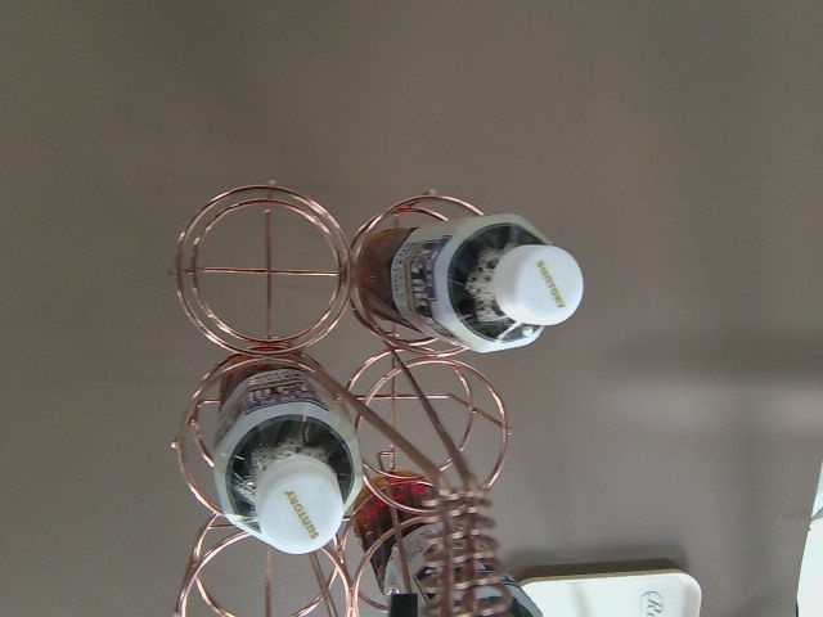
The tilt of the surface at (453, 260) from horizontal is 62 deg.
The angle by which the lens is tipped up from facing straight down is 16 deg.
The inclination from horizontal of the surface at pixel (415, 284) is 81 deg.
